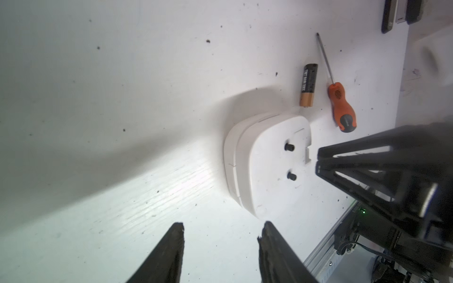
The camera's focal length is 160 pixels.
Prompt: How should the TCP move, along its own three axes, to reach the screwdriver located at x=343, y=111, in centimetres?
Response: I'd say 18.2 cm right, 1.5 cm up and 17.1 cm forward.

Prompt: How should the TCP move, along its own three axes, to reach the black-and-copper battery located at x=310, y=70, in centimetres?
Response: I'd say 10.4 cm right, 7.2 cm up and 14.4 cm forward.

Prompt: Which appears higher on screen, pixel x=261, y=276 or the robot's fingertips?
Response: In the picture, the robot's fingertips appear higher than pixel x=261, y=276.

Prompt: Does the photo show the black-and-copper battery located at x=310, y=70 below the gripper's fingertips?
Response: No.

